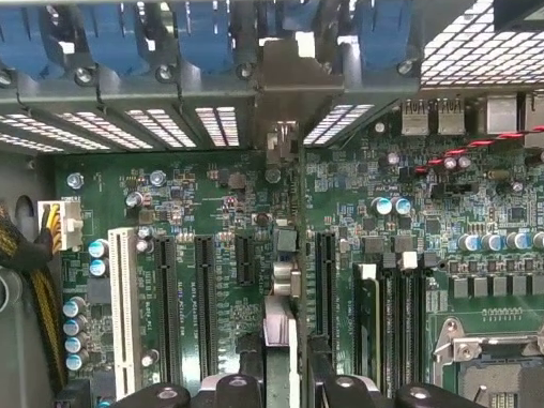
Checking pixel (134, 278) against pixel (482, 63), the farther from the camera turns out to be pixel (134, 278).
distance from pixel (166, 240) to pixel (214, 359) is roughly 67 millimeters
Relative to the camera, pixel (166, 240) sits at a depth of 206 millimeters.
The real-world distance between pixel (131, 153) and pixel (184, 329) is approximately 94 millimeters.
